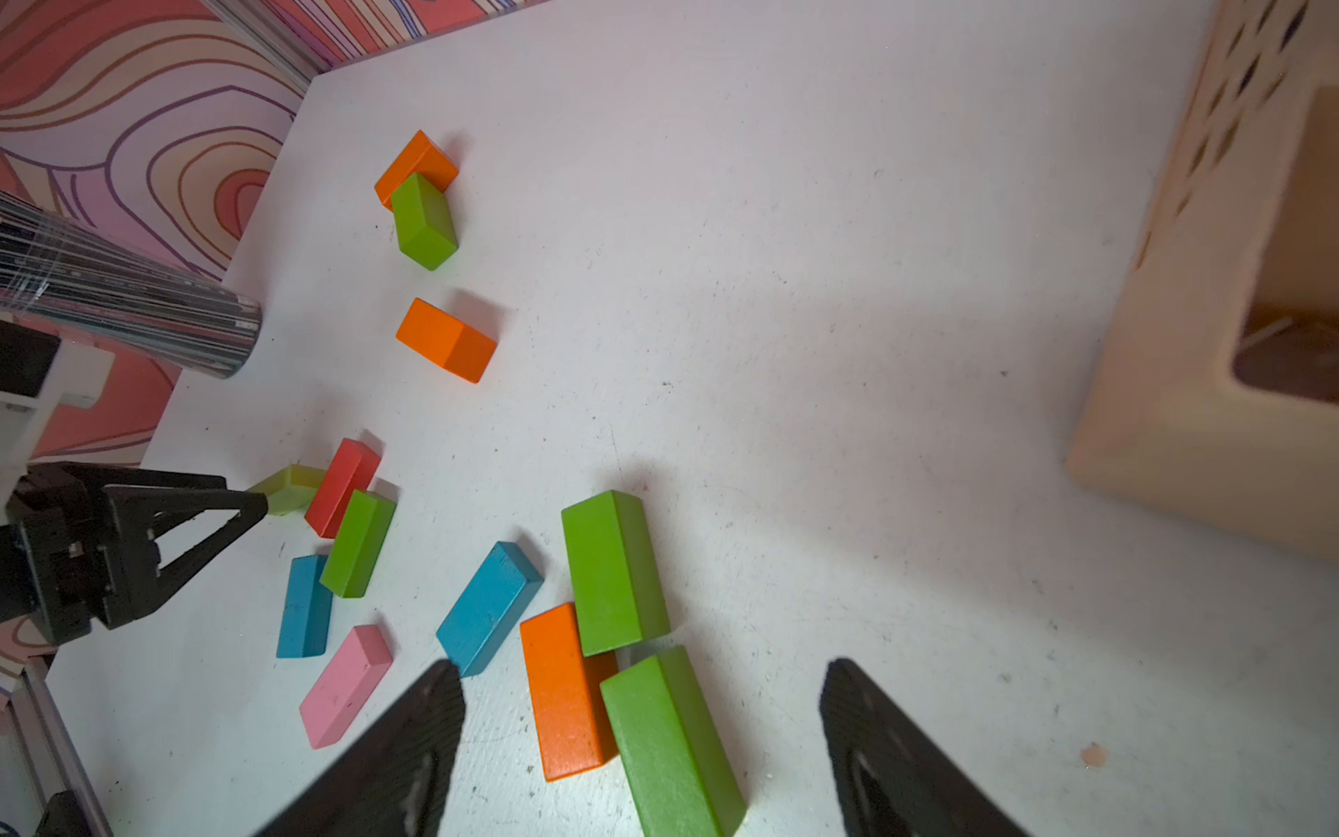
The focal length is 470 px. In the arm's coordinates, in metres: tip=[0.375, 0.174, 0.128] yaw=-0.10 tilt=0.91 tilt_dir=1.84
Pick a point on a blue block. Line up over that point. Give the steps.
Blue block: at (304, 629)
Going straight down, the gripper lands at: (767, 646)
Error right in the image ~ -0.297 m
Error up in the image ~ 0.000 m
Image right, in the arm's axes = (cos(yaw), sin(yaw)) = (cos(-0.10), sin(-0.10)) = (0.995, -0.100)
Image up, in the arm's axes = (-sin(yaw), cos(yaw)) = (0.100, 0.995)
Move = error right * image right + error up * image up = -0.297 * (0.995, -0.100) + 0.000 * (0.100, 0.995) = (-0.296, 0.030) m
Target = tip + move = (0.375, 0.174) + (-0.296, 0.030) = (0.079, 0.204) m
Distance to move = sqrt((-0.296)**2 + 0.030**2) = 0.298 m
Lined up already (within 0.02 m)? 0.298 >= 0.02, so no
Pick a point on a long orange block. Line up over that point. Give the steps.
Long orange block: at (457, 347)
Going straight down, the gripper lands at: (767, 646)
Error right in the image ~ -0.170 m
Error up in the image ~ 0.154 m
Image right, in the arm's axes = (cos(yaw), sin(yaw)) = (cos(-0.10), sin(-0.10)) = (0.995, -0.100)
Image up, in the arm's axes = (-sin(yaw), cos(yaw)) = (0.100, 0.995)
Move = error right * image right + error up * image up = -0.170 * (0.995, -0.100) + 0.154 * (0.100, 0.995) = (-0.154, 0.170) m
Target = tip + move = (0.375, 0.174) + (-0.154, 0.170) = (0.221, 0.344) m
Distance to move = sqrt((-0.154)**2 + 0.170**2) = 0.229 m
Lined up already (within 0.02 m)? 0.229 >= 0.02, so no
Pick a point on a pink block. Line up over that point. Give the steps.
Pink block: at (360, 664)
Going straight down, the gripper lands at: (767, 646)
Error right in the image ~ -0.235 m
Error up in the image ~ -0.016 m
Image right, in the arm's axes = (cos(yaw), sin(yaw)) = (cos(-0.10), sin(-0.10)) = (0.995, -0.100)
Image up, in the arm's axes = (-sin(yaw), cos(yaw)) = (0.100, 0.995)
Move = error right * image right + error up * image up = -0.235 * (0.995, -0.100) + (-0.016) * (0.100, 0.995) = (-0.235, 0.008) m
Target = tip + move = (0.375, 0.174) + (-0.235, 0.008) = (0.140, 0.182) m
Distance to move = sqrt((-0.235)**2 + 0.008**2) = 0.235 m
Lined up already (within 0.02 m)? 0.235 >= 0.02, so no
